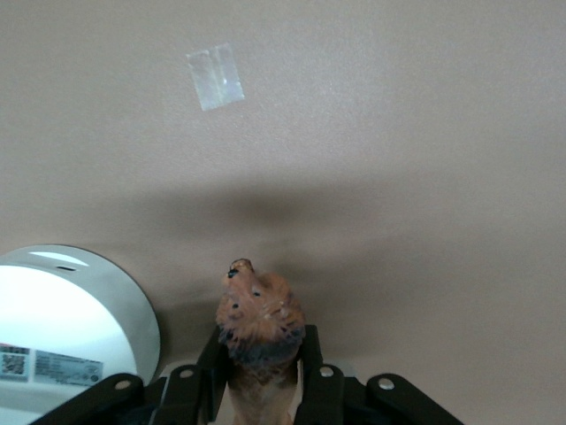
How much distance separates the camera from the lion statue? (in millimeters) Leave out the unit.
127

Is point (x=47, y=62) located more distant from the camera compared to point (x=240, y=383)?
Yep.

